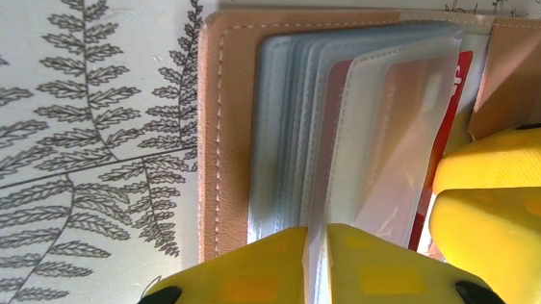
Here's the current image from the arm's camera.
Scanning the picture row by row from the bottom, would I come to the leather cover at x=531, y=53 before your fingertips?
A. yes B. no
B
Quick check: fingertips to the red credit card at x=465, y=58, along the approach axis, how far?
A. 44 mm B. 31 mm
A
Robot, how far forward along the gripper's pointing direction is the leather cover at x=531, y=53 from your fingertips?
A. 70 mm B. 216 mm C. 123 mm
A
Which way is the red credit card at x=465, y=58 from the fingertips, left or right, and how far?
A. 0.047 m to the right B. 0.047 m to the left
A
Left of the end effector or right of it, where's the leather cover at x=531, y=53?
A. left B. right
B
